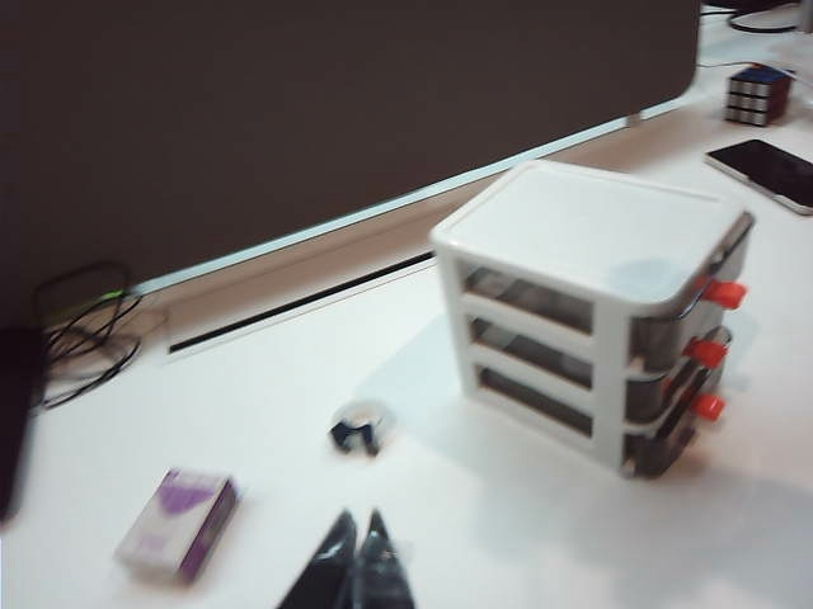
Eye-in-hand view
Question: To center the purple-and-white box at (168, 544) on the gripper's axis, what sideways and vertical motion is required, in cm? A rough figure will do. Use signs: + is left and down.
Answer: 16, 25

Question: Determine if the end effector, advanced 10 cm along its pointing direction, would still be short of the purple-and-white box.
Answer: Yes

